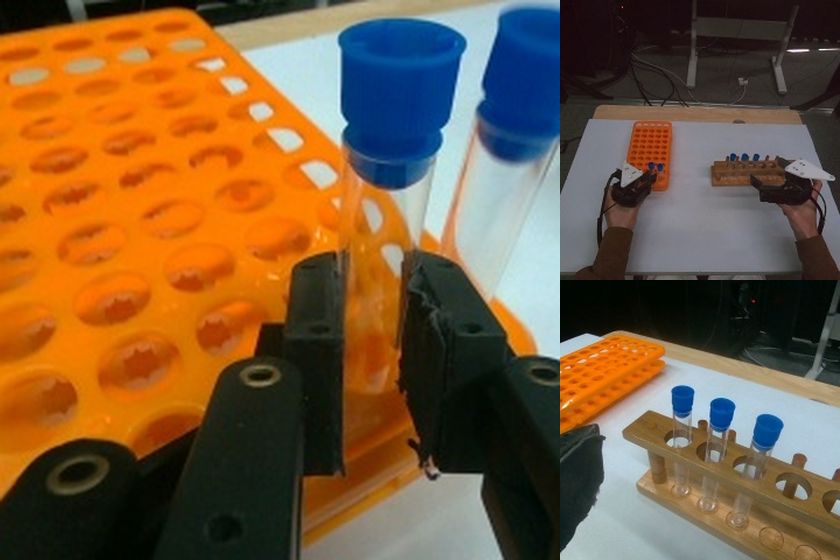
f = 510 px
Input: How far into the scene is the orange rack located at (x=84, y=234), counting from the camera? In millimeters, please. Return JSON.
Output: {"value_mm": 147}
Input: What's the distance from my viewpoint to the surface at (x=117, y=229)? In millimeters, please. Return JSON.
Output: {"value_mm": 147}
Input: Find the depth of the surface at (x=129, y=531). In millimeters, please. Return JSON.
Output: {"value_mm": 58}
